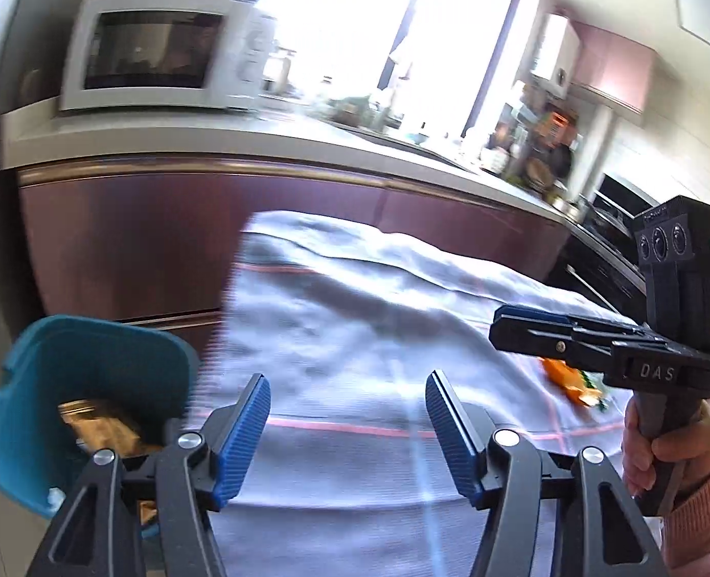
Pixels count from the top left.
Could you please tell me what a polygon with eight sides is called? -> A polygon with eight sides is called an octagon.
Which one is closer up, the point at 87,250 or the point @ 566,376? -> the point @ 566,376
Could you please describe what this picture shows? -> A gripper's two jaws reach over a cloth-covered table in a kitchen, with a teal bin on the left and a hand holding another gripper on the right.
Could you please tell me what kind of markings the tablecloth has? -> Thin pink and pale stripes
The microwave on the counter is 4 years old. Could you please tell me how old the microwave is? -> 4 years old
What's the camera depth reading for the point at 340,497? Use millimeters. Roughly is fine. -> 129 millimetres, roughly.
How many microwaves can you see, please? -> There is one microwave.
